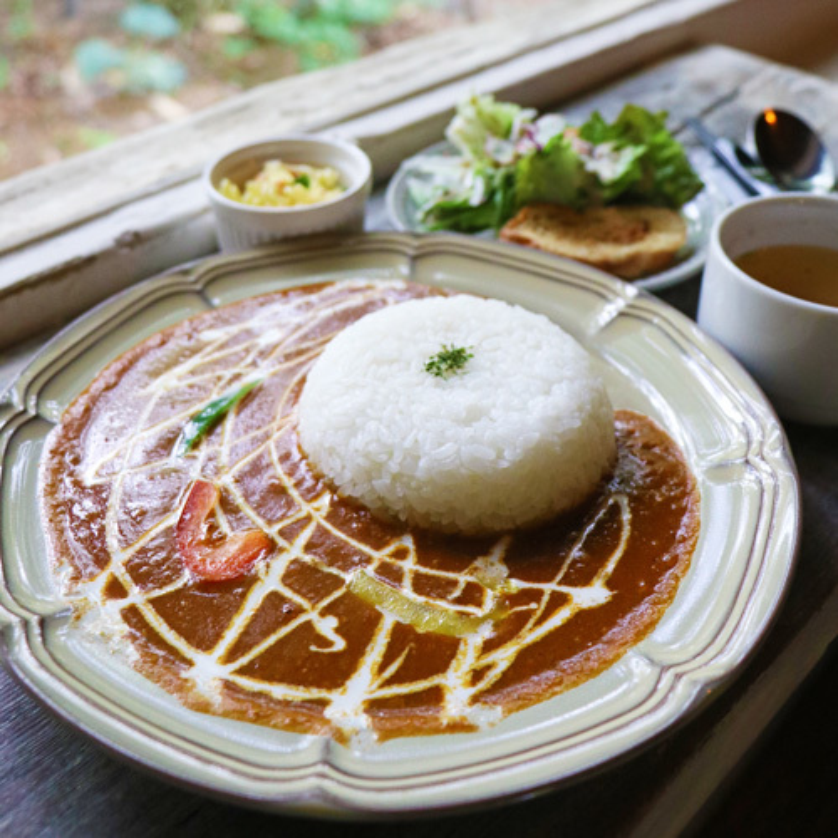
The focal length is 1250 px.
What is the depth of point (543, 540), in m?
0.47
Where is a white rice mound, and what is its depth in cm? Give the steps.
Position in the image: (456, 419)
Opposite edges: (302, 403), (614, 436)
Size in the image = √((614 - 302)² + (436 - 403)²) = 314 px
Actual size ≈ 12.2 cm
Depth = focal length · actual size / size in the image = 1250 · 12.2 / 314 = 48.6 cm
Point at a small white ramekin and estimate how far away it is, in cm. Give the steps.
Position in the image: (289, 217)
Opposite edges: (212, 205), (371, 176)
Size in the image = √((371 - 212)² + (205 - 176)²) = 162 px
Actual size ≈ 7.3 cm
Depth = focal length · actual size / size in the image = 1250 · 7.3 / 162 = 56.3 cm
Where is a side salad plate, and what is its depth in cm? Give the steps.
Position in the image: (557, 173)
Opposite edges: (403, 166), (724, 196)
Size in the image = √((724 - 403)² + (196 - 166)²) = 322 px
Actual size ≈ 16.0 cm
Depth = focal length · actual size / size in the image = 1250 · 16.0 / 322 = 62.1 cm
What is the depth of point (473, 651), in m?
0.43
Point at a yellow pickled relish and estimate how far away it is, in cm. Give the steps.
Position in the image: (285, 185)
Opposite edges: (218, 190), (339, 181)
Size in the image = √((339 - 218)² + (190 - 181)²) = 121 px
Actual size ≈ 5.5 cm
Depth = focal length · actual size / size in the image = 1250 · 5.5 / 121 = 56.8 cm
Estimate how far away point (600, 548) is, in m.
0.46
